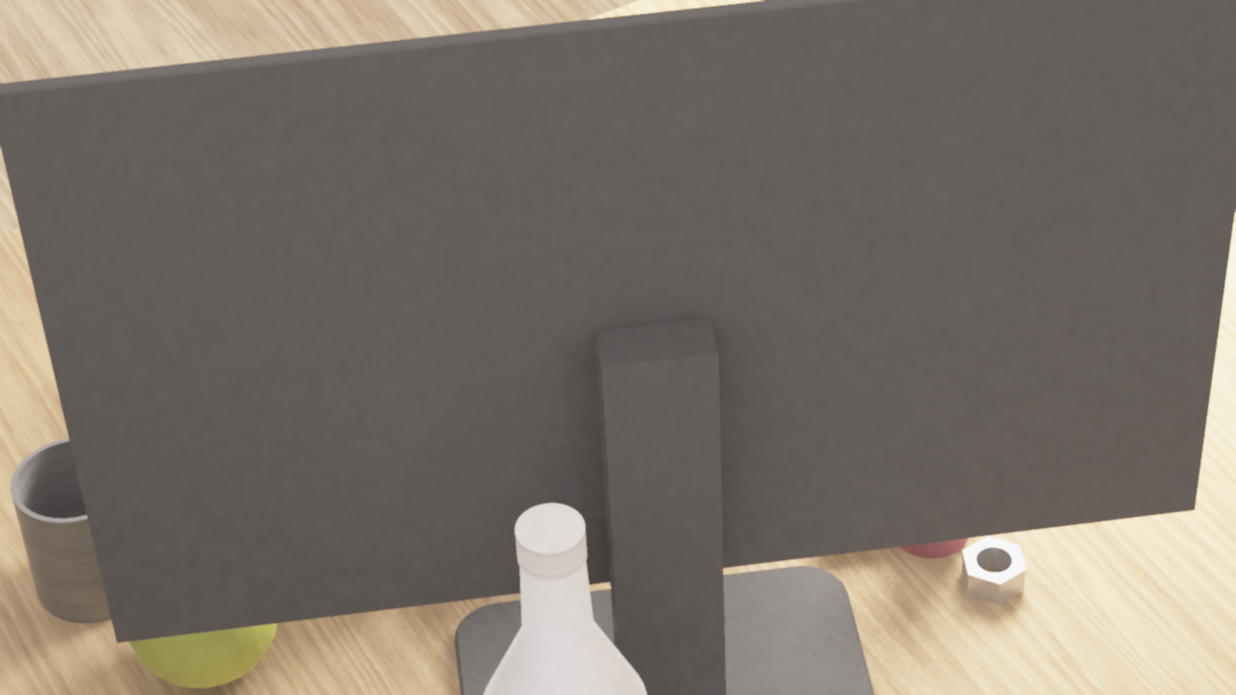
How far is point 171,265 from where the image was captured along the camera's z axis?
1.276 metres

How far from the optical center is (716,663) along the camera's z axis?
1.462 meters

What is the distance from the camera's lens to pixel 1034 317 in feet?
4.482

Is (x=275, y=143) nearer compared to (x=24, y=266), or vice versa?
(x=275, y=143)

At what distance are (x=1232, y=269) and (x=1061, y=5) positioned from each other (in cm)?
57.4

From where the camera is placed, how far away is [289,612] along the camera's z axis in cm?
143.4

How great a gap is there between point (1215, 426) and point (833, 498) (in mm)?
344

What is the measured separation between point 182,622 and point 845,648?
36.2 centimetres

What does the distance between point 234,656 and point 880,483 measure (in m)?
0.361

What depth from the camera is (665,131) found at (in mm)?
1262

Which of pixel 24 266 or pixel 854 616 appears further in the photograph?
pixel 24 266

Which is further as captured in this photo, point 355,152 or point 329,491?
point 329,491

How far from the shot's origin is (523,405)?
1361 mm

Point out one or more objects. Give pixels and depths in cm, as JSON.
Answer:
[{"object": "nut", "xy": [995, 559], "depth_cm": 158.8}]

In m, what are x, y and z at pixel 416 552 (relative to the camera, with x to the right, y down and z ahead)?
(-0.101, 0.103, 1.417)

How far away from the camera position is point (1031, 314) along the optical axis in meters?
1.365

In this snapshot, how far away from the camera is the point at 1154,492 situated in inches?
57.42

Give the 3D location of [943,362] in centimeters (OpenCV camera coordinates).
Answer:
(15.9, 0.7, 137.8)
